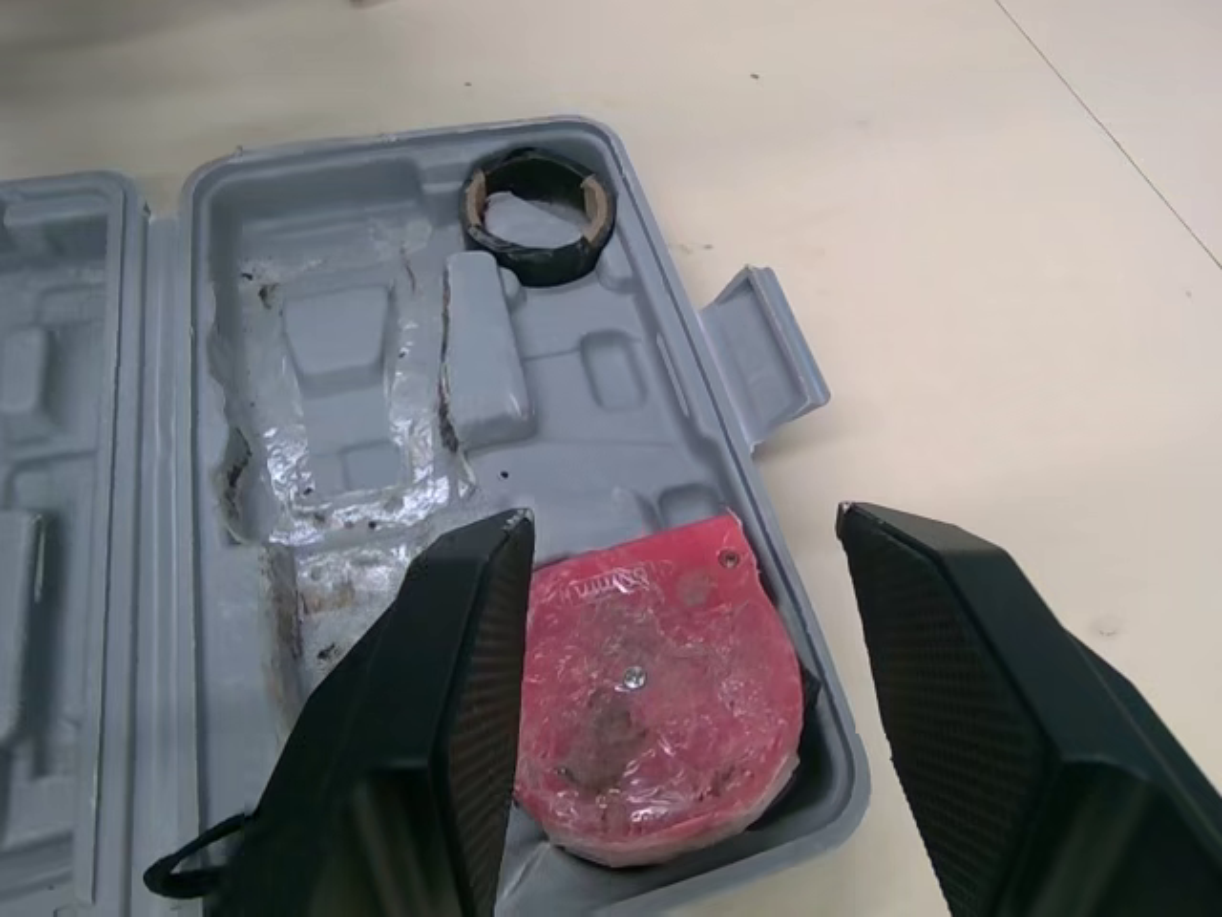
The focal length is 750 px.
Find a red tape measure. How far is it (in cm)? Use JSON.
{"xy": [650, 698], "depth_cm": 14.1}
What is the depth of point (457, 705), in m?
0.062
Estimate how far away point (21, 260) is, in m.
0.196
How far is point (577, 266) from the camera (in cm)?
20.0
